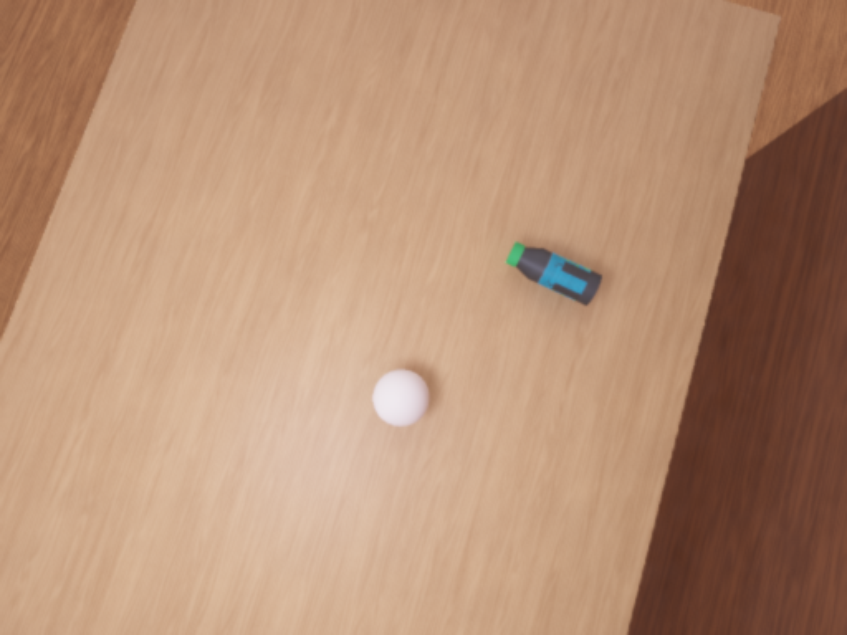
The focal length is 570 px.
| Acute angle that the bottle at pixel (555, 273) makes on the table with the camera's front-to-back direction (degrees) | 63° |
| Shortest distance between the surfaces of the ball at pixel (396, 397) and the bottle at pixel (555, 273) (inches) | 7.0 in |
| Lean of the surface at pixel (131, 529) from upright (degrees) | 90° |
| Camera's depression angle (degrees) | 83° |
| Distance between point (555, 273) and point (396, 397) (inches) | 9.5 in |
